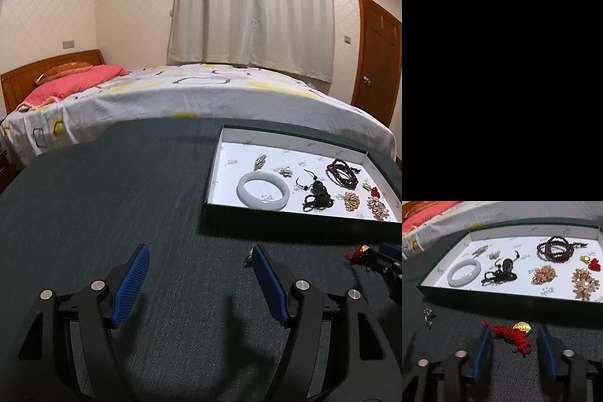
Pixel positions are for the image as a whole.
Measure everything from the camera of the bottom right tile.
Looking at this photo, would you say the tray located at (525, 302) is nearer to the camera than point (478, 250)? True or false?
True

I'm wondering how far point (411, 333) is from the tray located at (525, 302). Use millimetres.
197

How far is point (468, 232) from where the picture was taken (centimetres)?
31.8

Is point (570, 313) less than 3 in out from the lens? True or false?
False

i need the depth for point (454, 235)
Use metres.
0.503

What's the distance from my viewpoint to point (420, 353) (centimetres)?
15.6

